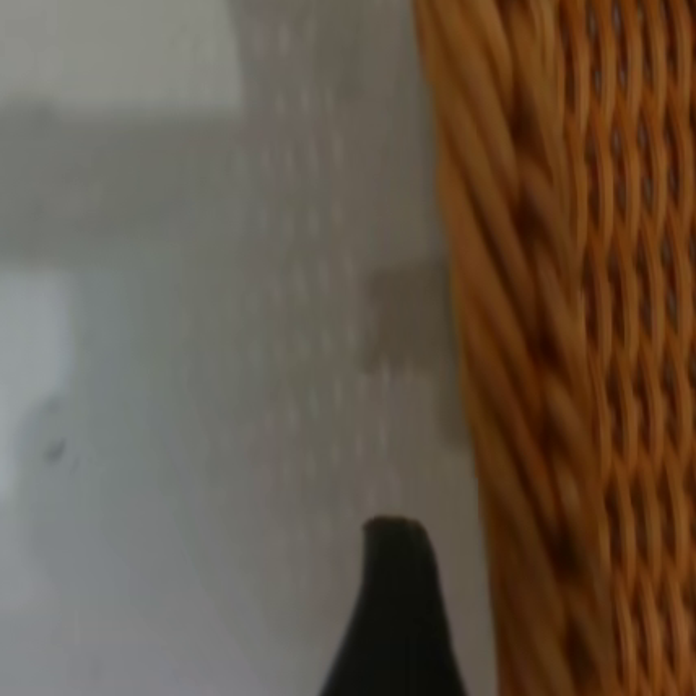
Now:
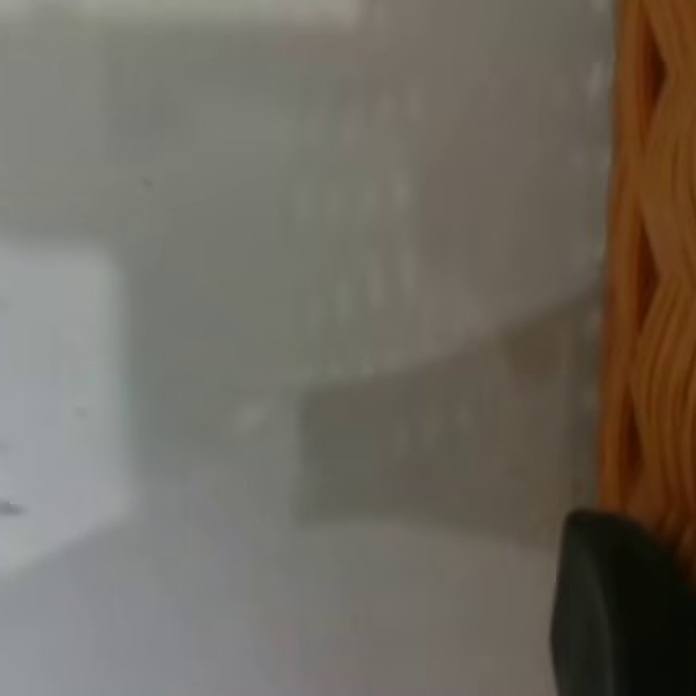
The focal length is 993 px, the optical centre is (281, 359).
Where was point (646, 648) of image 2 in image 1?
on the gripper
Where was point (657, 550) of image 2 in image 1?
on the gripper
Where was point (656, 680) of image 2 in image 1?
on the gripper
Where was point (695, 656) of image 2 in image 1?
on the gripper
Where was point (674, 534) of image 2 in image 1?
on the gripper
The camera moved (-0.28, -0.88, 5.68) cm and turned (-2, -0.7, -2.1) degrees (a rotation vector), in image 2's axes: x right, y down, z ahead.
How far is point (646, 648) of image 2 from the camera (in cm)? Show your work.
In image 1: it moves with the camera, so can't triangulate
Estimated depth ≈ 9.5 cm
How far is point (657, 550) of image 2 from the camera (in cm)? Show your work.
In image 1: it moves with the camera, so can't triangulate
Estimated depth ≈ 11.5 cm
